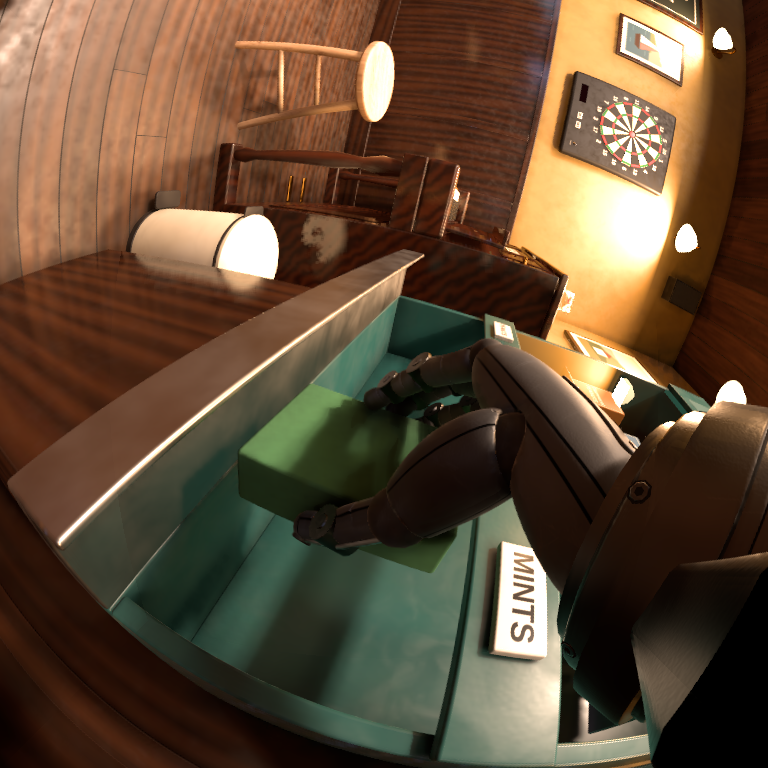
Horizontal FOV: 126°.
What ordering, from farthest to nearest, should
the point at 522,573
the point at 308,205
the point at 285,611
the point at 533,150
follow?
the point at 533,150
the point at 308,205
the point at 285,611
the point at 522,573

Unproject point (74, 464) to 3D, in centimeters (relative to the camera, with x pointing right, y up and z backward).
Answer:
(-9.1, -2.4, -7.2)

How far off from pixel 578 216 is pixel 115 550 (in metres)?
2.12

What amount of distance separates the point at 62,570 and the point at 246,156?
1131 millimetres

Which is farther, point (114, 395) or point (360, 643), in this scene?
point (114, 395)

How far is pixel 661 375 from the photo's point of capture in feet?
4.88

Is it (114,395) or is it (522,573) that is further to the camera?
(114,395)

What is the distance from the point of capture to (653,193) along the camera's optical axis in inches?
52.02

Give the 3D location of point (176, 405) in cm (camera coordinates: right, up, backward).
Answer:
(-7.2, -0.7, -10.7)

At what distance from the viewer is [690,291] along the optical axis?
1.42 meters

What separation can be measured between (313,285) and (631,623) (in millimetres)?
1067

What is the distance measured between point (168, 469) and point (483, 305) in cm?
89.9

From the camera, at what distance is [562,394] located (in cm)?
7.6

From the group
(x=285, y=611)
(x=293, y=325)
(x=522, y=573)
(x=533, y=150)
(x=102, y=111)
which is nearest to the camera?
(x=522, y=573)

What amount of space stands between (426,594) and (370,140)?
2102 mm

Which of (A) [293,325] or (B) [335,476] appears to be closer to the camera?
(B) [335,476]

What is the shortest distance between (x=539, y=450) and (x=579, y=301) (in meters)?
2.09

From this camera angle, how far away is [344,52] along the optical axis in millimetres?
693

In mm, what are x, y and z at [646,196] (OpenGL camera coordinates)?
(1472, 1051, -1369)

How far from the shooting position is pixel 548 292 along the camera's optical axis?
84.2 cm

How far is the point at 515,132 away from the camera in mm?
1433

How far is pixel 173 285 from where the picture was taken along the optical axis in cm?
47.6

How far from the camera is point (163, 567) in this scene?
0.428 ft
